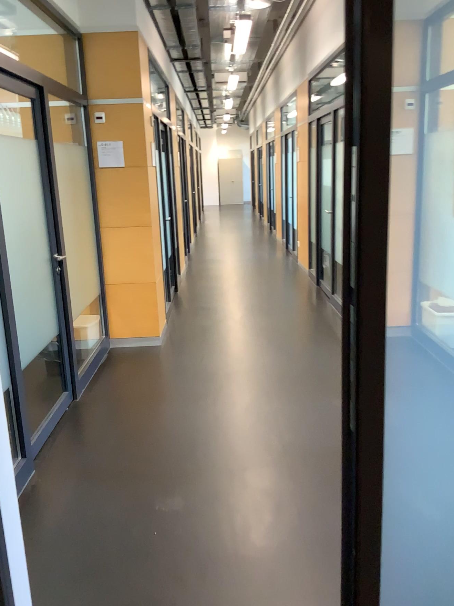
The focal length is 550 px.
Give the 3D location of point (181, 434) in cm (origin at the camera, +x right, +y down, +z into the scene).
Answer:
(-27, 78, 330)

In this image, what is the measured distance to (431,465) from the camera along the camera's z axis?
54.7 inches

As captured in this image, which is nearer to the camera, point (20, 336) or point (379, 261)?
point (379, 261)

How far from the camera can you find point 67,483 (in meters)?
2.81

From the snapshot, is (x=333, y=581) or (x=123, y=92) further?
(x=123, y=92)

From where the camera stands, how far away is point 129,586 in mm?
2112

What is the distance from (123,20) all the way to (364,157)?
3895 mm

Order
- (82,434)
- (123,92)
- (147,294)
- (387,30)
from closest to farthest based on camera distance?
(387,30), (82,434), (123,92), (147,294)

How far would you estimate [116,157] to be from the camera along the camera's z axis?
14.9 feet

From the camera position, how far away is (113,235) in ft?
15.5

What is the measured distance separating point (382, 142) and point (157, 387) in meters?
3.12

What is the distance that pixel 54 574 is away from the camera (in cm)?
218

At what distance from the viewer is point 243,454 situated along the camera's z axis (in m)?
3.03

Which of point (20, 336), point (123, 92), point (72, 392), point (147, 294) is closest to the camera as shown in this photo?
point (72, 392)

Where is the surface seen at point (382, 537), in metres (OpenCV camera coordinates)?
(0.39, 0.60, 1.42)

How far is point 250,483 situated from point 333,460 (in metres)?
0.49

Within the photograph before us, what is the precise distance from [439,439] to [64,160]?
4.17 m

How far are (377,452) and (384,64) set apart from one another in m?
0.89

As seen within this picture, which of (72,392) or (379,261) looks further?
(72,392)

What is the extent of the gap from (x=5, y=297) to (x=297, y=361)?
8.21 ft

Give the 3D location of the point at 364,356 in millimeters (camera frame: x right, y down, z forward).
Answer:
(324, 127, 1303)

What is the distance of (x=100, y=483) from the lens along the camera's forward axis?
280 centimetres

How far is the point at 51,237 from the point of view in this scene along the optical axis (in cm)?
353
